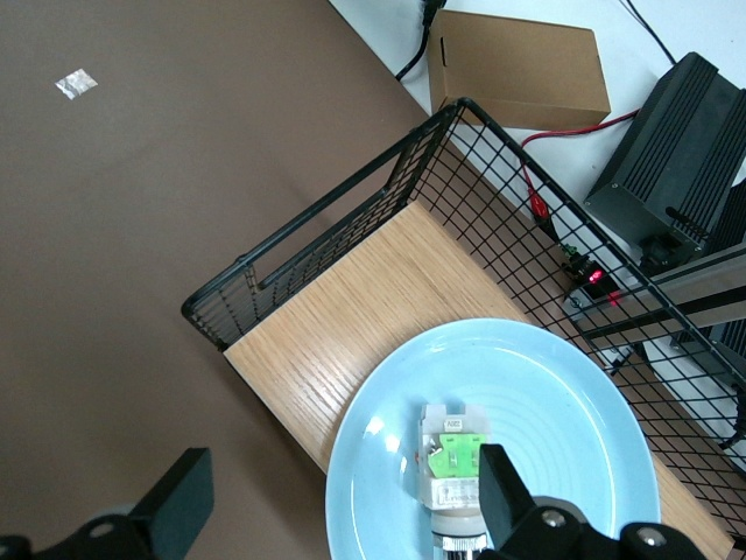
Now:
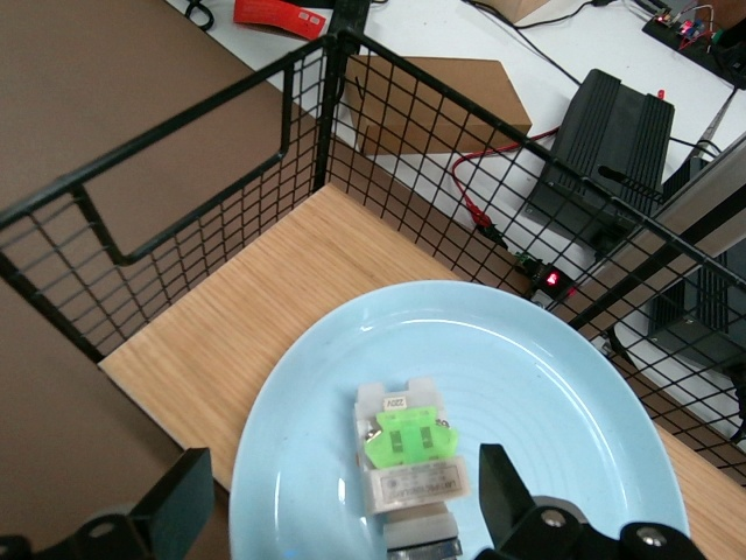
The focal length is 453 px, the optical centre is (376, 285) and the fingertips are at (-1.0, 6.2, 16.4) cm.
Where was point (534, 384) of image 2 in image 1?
[563, 412]
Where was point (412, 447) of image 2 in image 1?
[463, 464]
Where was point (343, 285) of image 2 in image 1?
[418, 304]
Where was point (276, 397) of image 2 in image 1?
[361, 402]
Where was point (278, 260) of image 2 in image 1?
[366, 275]
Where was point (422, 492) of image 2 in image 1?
[466, 500]
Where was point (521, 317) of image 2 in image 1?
[565, 357]
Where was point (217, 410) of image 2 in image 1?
[312, 402]
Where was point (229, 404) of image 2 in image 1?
[321, 398]
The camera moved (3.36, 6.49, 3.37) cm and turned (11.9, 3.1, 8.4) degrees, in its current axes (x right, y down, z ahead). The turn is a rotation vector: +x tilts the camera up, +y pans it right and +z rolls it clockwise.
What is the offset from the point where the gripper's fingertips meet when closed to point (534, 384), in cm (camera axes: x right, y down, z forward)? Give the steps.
In image 1: (563, 412)
Lens distortion: small
Corrected for the turn = (563, 412) rotated by (-11.9, -3.1, -8.4) degrees = (573, 487)
Shift in y = 487 − 384 = 103 px
Pixels from centre = 487 − 285 = 202 px
Depth = (focal length × move down − pixels from centre × move ahead) / shift = (453 × 6.49 − 202 × 3.37) / 103 = (2939.97 − 680.74) / 103 = 2259.23 / 103 = 21.9 cm
Right of the camera = (x − centre x) × depth / focal length = (534 − 376) × 21.9 / 453 = 7.6 cm
Down from the camera = (y − centre y) × depth / focal length = (384 − 285) × 21.9 / 453 = 4.8 cm
Offset = (right, down, depth) − fingertips = (7.6, 4.8, 21.9) − (-1.0, 6.2, 16.4) = (8.6, -1.4, 5.5) cm
Between the fingers? no
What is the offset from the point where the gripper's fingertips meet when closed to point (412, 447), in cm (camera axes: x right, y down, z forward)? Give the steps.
In image 1: (463, 464)
Lens distortion: small
Corrected for the turn = (463, 464) rotated by (-11.9, -3.1, -8.4) degrees = (481, 566)
Shift in y = 566 − 447 = 119 px
Pixels from centre = 566 − 285 = 281 px
Depth = (focal length × move down − pixels from centre × move ahead) / shift = (453 × 6.49 − 281 × 3.37) / 119 = (2939.97 − 946.97) / 119 = 1993 / 119 = 16.7 cm
Right of the camera = (x − centre x) × depth / focal length = (412 − 376) × 16.7 / 453 = 1.3 cm
Down from the camera = (y − centre y) × depth / focal length = (447 − 285) × 16.7 / 453 = 6.0 cm
Offset = (right, down, depth) − fingertips = (1.3, 6.0, 16.7) − (-1.0, 6.2, 16.4) = (2.3, -0.2, 0.3) cm
Between the fingers? maybe
